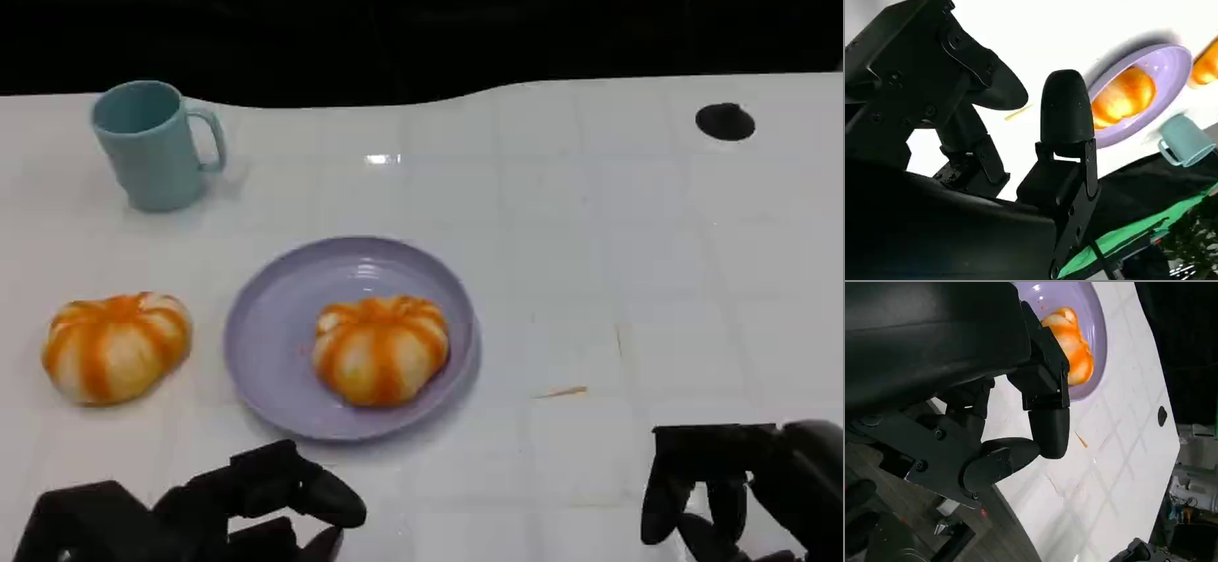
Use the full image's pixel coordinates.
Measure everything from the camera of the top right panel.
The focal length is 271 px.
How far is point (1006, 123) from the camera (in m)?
0.317
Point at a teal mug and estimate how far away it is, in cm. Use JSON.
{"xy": [1183, 142], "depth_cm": 54.9}
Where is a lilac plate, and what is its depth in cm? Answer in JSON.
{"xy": [1165, 74], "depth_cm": 39.8}
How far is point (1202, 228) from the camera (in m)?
4.019
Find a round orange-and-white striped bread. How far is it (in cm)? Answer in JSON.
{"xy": [1123, 96], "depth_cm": 33.1}
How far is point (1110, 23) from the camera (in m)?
0.273
